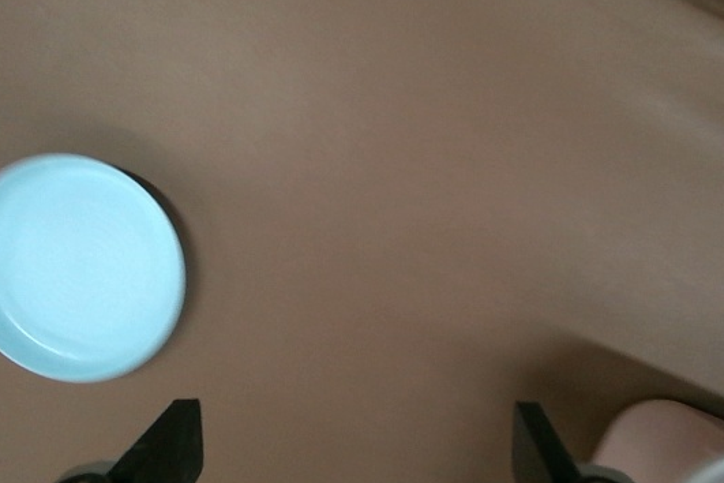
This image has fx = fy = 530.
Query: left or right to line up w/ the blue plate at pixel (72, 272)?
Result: Left
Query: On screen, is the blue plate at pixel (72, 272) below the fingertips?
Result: No
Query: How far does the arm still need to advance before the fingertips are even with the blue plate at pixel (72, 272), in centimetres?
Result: About 28 centimetres
